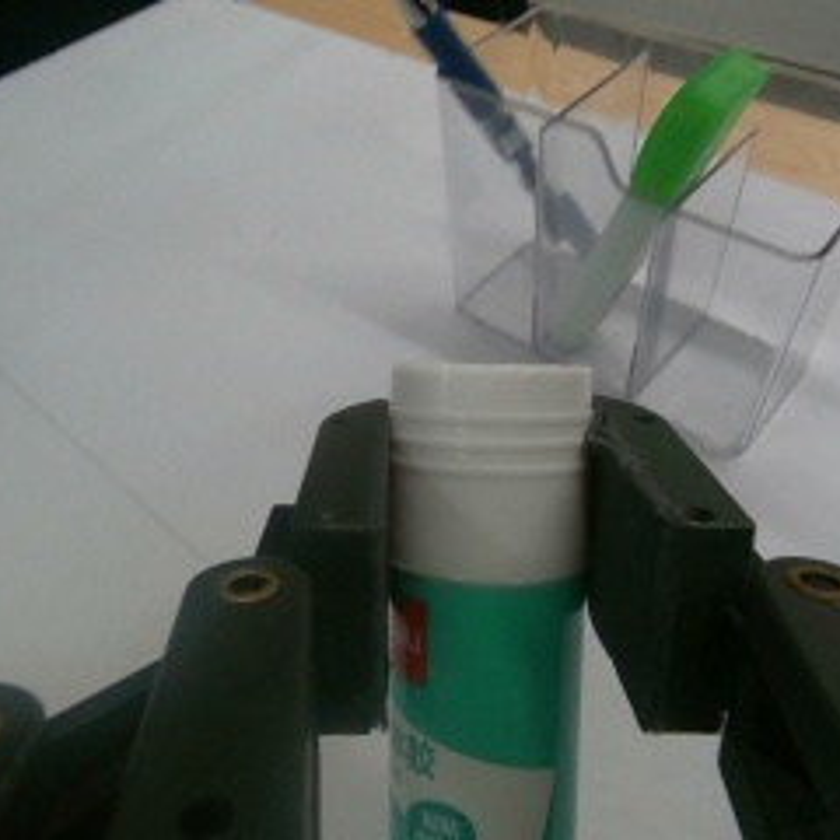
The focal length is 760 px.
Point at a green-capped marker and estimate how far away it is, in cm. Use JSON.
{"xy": [659, 194], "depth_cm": 21.8}
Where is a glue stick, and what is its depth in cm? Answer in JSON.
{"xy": [484, 579], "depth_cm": 9.0}
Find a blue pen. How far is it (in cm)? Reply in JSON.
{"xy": [502, 131], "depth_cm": 23.2}
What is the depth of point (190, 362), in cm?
31.0
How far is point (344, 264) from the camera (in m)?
0.340
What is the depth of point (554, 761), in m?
0.094
